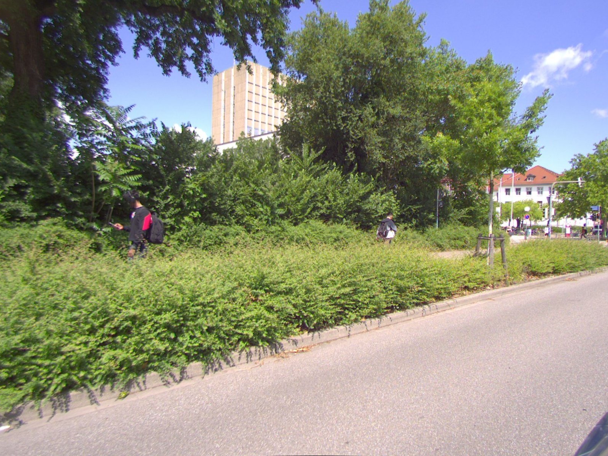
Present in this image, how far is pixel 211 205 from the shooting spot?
11.6m

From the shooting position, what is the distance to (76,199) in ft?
29.2

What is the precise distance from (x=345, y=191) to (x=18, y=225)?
35.0 ft

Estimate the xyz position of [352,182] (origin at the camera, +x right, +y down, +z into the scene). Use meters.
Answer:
(1.99, -1.82, 15.47)

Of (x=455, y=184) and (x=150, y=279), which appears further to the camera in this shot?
(x=455, y=184)

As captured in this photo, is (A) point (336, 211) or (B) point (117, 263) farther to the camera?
(A) point (336, 211)

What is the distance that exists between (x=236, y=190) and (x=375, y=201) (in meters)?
6.85

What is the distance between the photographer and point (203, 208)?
42.0 ft

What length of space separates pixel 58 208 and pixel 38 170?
1.24 metres

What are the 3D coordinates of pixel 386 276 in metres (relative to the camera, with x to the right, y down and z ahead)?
(1.30, 0.74, 5.88)

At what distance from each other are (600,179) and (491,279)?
152 feet

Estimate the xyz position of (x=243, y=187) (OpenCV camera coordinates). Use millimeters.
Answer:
(-1994, -1283, 12507)

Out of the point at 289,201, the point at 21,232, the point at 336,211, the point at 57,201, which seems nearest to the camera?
the point at 21,232

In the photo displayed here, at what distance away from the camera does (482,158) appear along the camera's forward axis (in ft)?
30.4

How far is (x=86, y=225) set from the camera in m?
9.05

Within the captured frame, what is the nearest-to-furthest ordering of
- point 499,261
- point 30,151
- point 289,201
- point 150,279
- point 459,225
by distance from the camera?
point 150,279 → point 30,151 → point 499,261 → point 289,201 → point 459,225

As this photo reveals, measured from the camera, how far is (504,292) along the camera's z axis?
8165mm

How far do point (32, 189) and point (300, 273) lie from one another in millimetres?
7237

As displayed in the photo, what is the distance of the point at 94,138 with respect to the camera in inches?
403

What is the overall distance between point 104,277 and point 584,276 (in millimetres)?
13132

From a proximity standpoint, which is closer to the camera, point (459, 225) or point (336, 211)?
point (336, 211)

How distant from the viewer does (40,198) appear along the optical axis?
410 inches

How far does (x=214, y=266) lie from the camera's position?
4.78 metres
